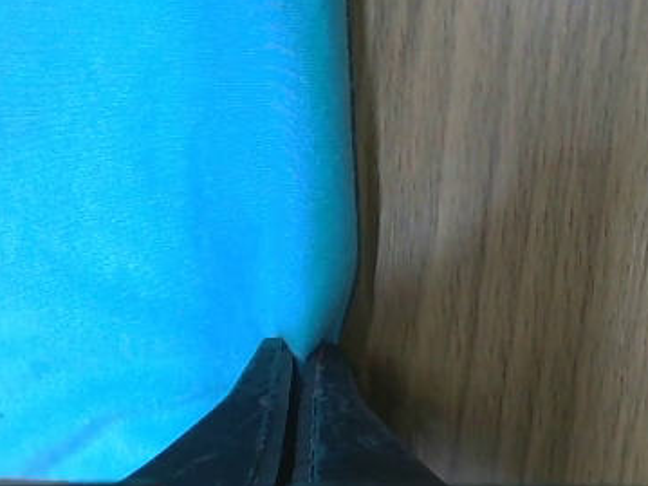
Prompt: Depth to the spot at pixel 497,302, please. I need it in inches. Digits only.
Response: 5.3

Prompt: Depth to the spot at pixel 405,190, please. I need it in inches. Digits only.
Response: 5.5

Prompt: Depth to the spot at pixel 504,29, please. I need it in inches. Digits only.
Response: 5.0

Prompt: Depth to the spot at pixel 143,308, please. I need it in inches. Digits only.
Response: 6.4

